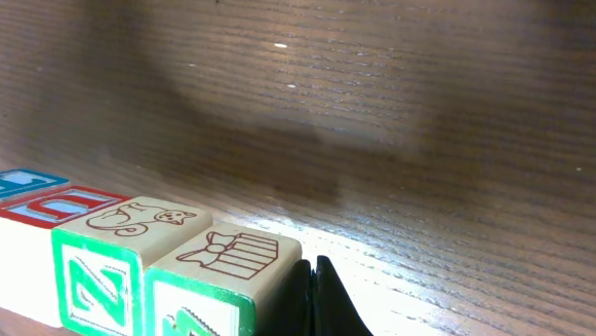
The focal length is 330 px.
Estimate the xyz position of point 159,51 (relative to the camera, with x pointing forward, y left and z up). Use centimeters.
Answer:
(15.8, 6.6, 5.5)

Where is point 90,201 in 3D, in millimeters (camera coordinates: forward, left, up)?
(108, 67, -11)

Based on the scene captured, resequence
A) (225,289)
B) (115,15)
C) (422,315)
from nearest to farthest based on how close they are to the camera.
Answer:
(225,289)
(422,315)
(115,15)

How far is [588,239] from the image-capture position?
4.31 inches

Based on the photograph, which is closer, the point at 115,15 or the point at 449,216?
the point at 449,216

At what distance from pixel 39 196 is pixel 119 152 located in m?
0.06

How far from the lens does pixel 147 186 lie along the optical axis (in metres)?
0.17

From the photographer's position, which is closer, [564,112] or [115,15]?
[564,112]

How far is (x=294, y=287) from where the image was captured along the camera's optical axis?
7.4 centimetres

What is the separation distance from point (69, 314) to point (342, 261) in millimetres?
93

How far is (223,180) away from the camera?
0.15m

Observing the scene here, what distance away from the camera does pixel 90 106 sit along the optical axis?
0.571 feet

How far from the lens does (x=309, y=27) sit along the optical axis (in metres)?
0.13

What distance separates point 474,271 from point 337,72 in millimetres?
92

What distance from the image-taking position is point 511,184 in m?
0.12

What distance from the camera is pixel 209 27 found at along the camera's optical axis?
0.15 metres

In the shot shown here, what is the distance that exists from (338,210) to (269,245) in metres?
0.04
